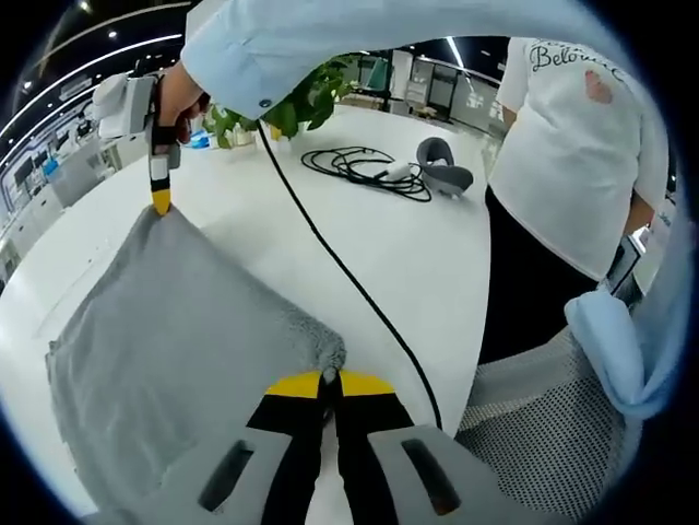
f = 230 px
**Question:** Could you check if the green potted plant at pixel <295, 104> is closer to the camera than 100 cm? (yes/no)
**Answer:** yes

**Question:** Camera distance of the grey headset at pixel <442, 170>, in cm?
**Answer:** 41.2 cm

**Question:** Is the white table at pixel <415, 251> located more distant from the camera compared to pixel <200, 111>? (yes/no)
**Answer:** yes

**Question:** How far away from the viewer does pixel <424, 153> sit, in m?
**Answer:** 0.487 m

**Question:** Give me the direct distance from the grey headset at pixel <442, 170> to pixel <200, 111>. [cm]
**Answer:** 43.4 cm

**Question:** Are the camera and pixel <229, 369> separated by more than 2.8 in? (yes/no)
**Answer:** yes

